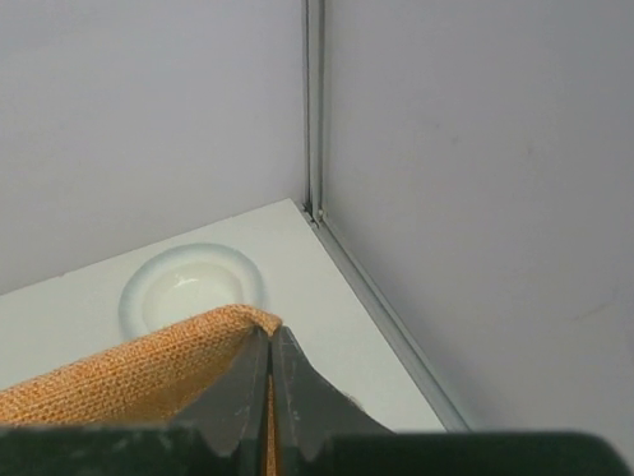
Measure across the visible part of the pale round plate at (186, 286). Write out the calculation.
Actual size ≈ 20.0 cm
Edge pixels: (120, 301), (256, 268)
Size in pixels = √((256 − 120)² + (301 − 268)²) = 140 px
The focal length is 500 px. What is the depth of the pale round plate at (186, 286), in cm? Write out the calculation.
Depth = focal length × actual size ÷ size in pixels = 500 × 20.0 ÷ 140 = 71.4 cm
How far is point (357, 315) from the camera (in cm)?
70.6
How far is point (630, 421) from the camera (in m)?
0.407
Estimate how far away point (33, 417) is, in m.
0.123
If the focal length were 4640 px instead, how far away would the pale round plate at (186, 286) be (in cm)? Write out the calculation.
Depth = focal length × actual size ÷ size in pixels = 4640 × 20.0 ÷ 140 = 662.9 cm
